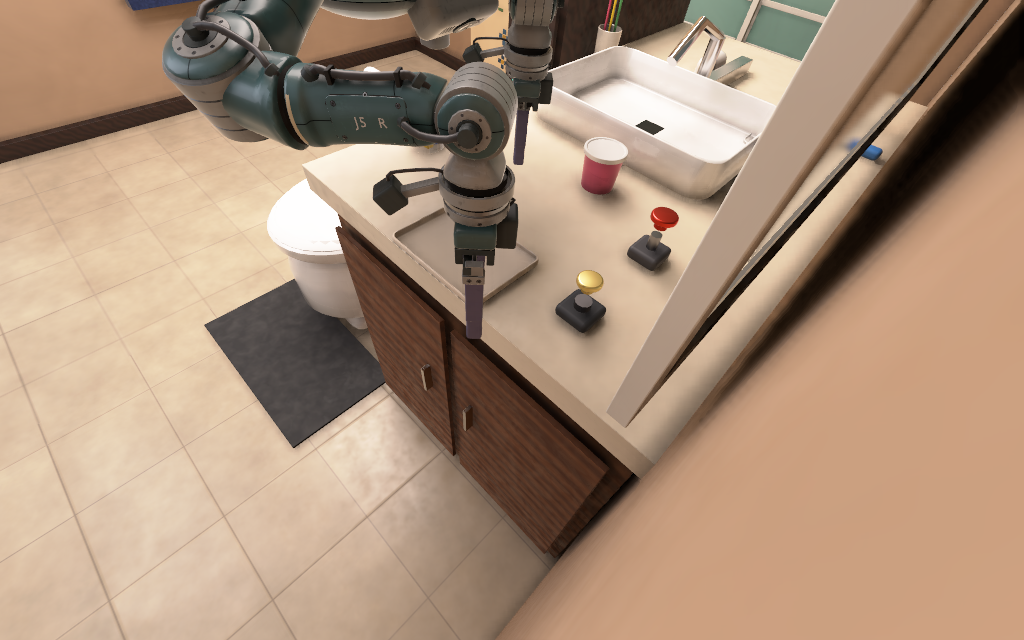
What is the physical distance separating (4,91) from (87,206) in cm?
76.0

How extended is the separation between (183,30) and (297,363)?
1437mm

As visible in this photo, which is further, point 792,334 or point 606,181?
point 606,181

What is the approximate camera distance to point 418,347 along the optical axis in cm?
99.2

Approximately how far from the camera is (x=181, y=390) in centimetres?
150.9

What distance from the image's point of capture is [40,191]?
2104mm

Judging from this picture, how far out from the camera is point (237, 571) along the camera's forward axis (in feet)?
3.896

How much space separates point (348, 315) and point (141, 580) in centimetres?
94.3

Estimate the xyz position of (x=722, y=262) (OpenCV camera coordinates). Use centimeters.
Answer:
(13.6, -3.7, 27.1)

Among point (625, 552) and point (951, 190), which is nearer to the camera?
point (951, 190)

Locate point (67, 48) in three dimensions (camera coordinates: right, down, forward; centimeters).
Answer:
(-231.2, -141.2, 217.9)

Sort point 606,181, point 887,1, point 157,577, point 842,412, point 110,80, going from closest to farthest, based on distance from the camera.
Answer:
point 842,412
point 887,1
point 606,181
point 157,577
point 110,80

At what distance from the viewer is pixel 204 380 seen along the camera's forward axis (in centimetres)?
153.9

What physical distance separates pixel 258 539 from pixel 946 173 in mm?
1586

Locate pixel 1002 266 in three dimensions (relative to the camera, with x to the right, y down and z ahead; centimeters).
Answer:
(9.1, -1.0, 7.8)

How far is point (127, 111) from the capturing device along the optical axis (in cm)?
246.8

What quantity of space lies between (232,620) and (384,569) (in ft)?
1.302

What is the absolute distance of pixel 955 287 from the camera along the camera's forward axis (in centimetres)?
9.0

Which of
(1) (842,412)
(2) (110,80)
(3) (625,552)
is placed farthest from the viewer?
(2) (110,80)

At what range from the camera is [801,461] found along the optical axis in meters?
0.096

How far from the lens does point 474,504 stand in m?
1.343

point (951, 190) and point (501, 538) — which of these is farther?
point (501, 538)

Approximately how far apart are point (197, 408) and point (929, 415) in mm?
1854
